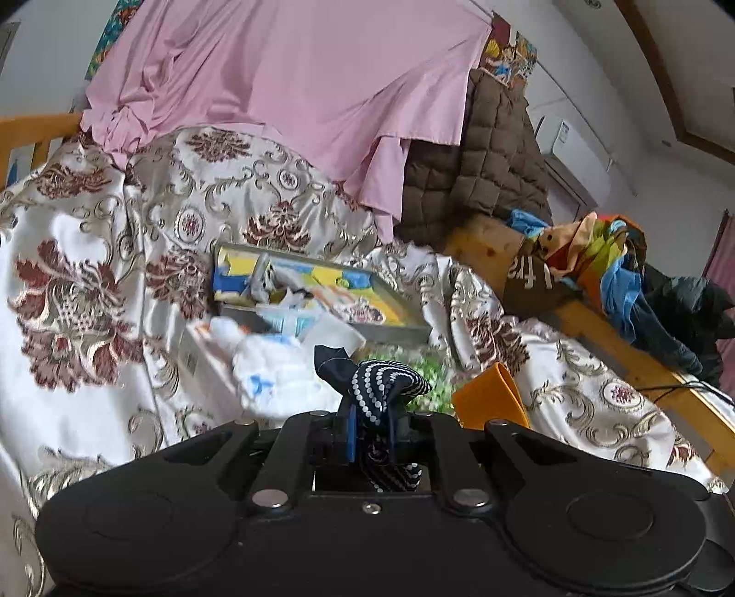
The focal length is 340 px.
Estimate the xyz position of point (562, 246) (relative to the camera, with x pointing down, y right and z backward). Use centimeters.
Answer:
(-14.9, 40.1, -63.2)

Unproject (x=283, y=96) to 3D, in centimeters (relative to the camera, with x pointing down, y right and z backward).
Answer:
(-72.6, -29.0, -93.7)

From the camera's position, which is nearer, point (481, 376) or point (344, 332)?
point (481, 376)

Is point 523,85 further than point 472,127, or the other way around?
point 523,85

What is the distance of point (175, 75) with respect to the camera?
2.419 feet

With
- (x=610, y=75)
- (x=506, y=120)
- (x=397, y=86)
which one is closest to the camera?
(x=506, y=120)

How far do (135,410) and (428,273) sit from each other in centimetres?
66.9

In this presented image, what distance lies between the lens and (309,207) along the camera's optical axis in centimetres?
74.7

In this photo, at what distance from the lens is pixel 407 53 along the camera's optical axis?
3.359 ft

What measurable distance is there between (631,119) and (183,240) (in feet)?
10.246

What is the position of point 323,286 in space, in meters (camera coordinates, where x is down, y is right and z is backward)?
(-0.055, -0.087, -0.614)

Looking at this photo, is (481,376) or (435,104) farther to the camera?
(435,104)

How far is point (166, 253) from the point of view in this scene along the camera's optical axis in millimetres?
453

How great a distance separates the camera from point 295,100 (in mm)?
969

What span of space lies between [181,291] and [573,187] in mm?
2154

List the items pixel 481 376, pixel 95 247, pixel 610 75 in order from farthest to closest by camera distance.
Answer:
pixel 610 75
pixel 95 247
pixel 481 376

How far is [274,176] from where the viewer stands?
730 mm

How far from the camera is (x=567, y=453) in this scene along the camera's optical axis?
7.0 cm

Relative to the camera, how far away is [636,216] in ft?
7.464

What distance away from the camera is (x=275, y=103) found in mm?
929

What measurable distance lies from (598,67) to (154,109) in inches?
99.30

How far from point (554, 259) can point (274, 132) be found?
0.781 meters

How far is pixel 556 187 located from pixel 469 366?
73.11 inches
